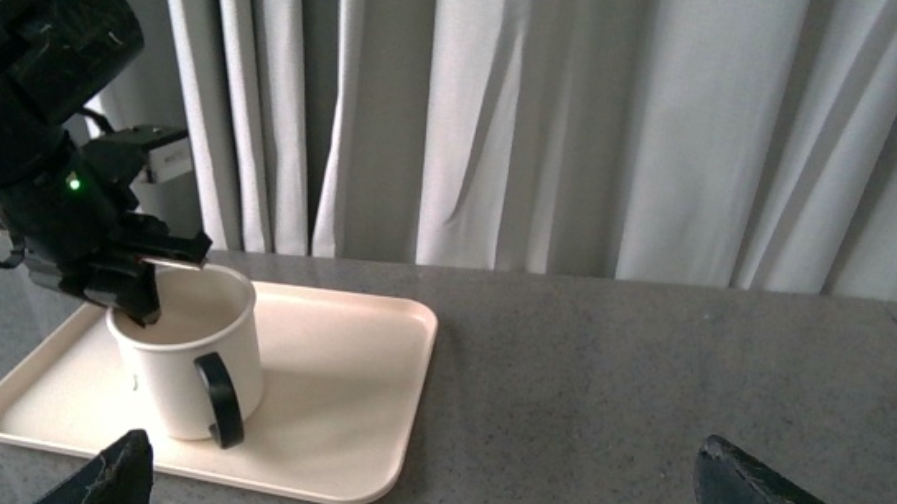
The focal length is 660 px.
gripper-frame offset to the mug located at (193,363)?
left by 11.3 centimeters, down by 15.1 centimeters, forward by 23.9 centimeters
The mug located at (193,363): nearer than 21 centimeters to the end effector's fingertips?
no
